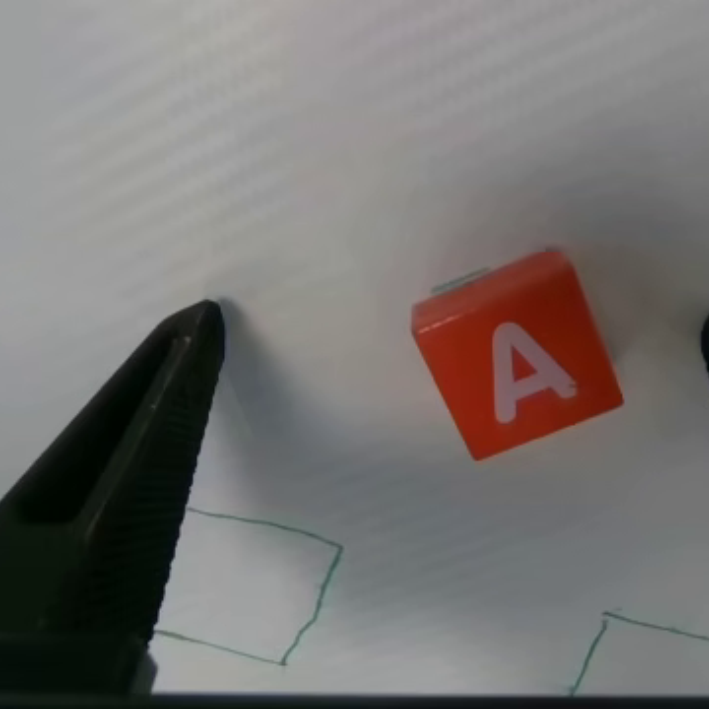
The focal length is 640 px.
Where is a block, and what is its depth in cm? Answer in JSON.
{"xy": [505, 333], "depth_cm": 10.9}
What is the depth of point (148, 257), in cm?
12.2
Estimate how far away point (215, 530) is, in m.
0.144
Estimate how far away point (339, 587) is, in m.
0.149
